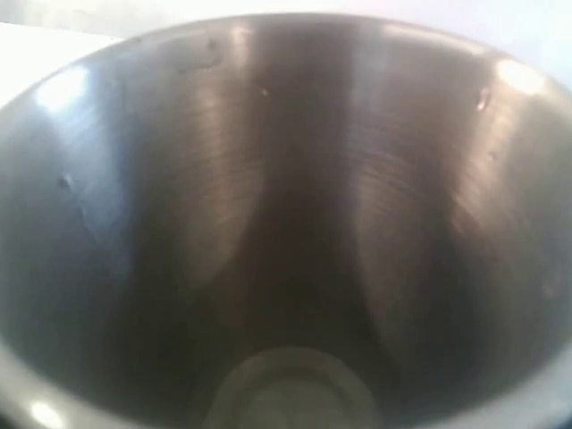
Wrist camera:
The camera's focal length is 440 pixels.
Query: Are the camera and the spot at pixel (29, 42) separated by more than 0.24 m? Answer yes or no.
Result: yes
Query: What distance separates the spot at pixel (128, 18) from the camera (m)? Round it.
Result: 0.45 m
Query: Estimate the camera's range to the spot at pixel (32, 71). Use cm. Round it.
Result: 36 cm
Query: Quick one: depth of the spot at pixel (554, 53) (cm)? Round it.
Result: 35 cm
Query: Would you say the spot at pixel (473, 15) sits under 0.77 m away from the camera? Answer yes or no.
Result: yes
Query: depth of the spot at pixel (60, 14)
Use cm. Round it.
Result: 47 cm
